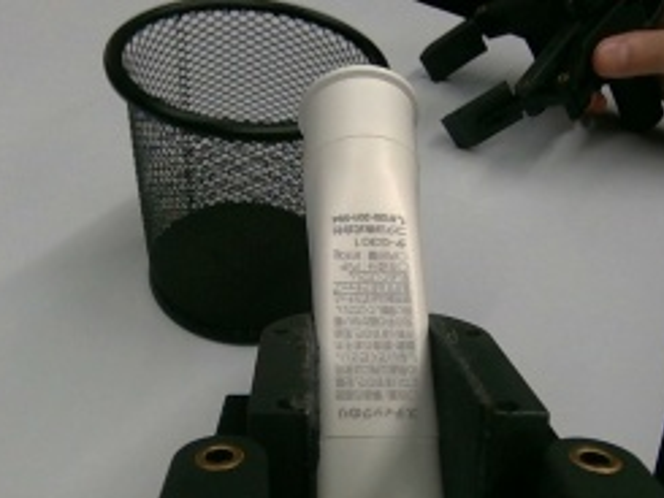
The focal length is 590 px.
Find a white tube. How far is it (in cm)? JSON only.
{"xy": [380, 493], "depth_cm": 9.0}
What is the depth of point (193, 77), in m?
0.222
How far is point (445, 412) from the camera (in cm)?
9.0
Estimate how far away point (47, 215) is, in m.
0.273
